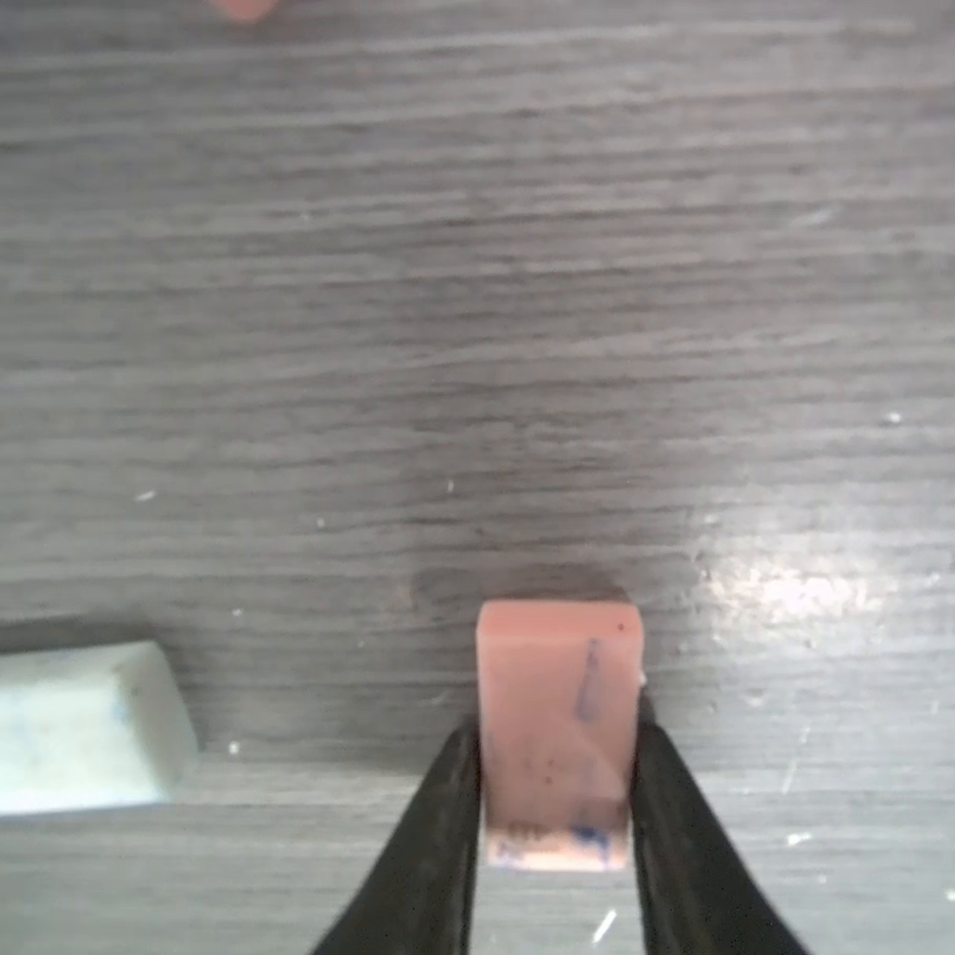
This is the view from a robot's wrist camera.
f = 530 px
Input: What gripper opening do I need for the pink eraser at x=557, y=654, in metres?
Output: That'd be about 0.024 m.
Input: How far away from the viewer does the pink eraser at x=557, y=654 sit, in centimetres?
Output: Roughly 7.8 cm from the viewpoint.
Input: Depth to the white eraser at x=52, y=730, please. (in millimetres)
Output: 84 mm or so.
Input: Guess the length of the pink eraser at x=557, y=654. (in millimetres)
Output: Estimated 43 mm.
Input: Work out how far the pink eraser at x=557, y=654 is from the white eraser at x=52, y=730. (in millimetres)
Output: Roughly 81 mm in a straight line.
